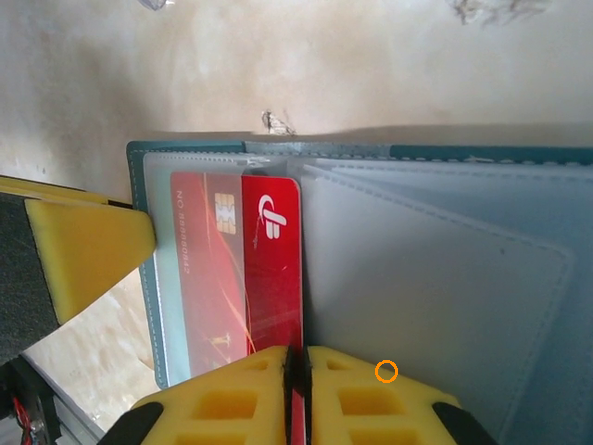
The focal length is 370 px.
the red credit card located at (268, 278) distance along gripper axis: 10 millimetres
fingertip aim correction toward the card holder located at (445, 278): Right: 27 millimetres and up: 34 millimetres
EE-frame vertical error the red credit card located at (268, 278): Up: 20 millimetres
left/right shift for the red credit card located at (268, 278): Left: 8 millimetres
